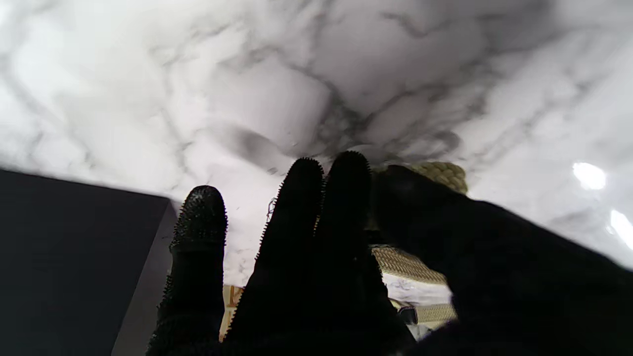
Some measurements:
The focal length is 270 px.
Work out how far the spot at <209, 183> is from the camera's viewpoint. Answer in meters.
0.186
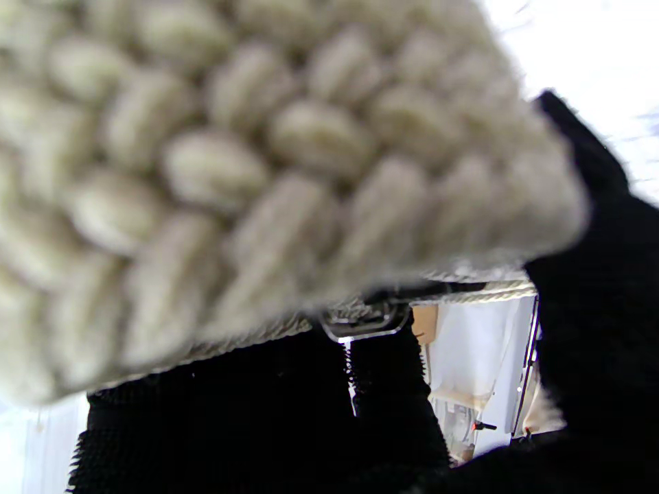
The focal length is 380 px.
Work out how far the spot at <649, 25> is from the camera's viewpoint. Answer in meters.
0.224
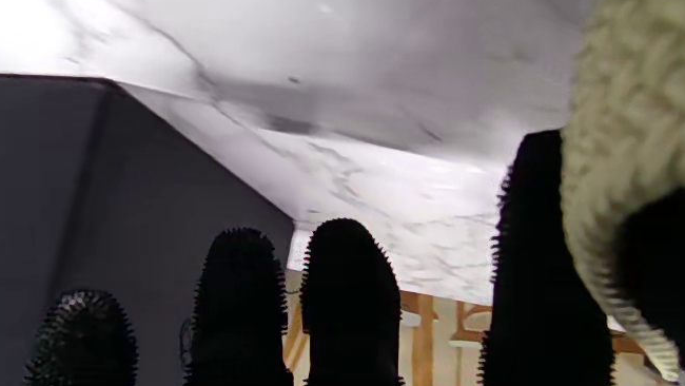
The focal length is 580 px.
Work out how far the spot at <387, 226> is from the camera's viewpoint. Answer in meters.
0.247
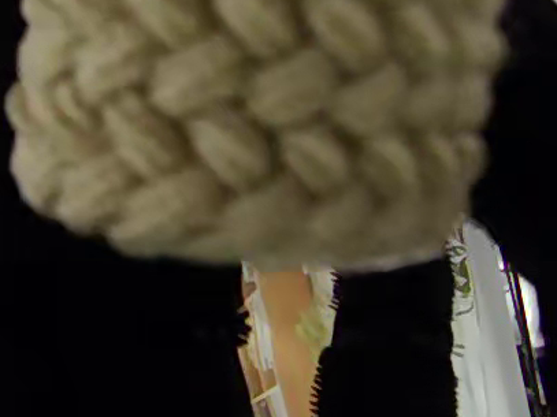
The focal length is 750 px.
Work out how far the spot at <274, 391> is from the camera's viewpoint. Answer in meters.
1.064
